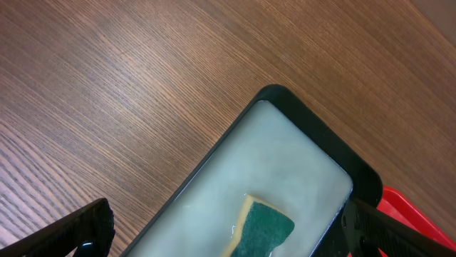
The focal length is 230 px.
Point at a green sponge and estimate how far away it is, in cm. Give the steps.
Position in the image: (265, 227)
Opposite edges: (236, 225), (280, 244)
Span in the image = √((280 - 236)² + (244 - 225)²) = 48 px
True span ≈ 5.0 cm
Depth = focal length · true span / span in the image = 230 · 5.0 / 48 = 24.0 cm
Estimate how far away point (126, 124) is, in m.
0.26
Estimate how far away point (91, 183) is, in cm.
24.2
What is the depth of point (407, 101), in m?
0.34
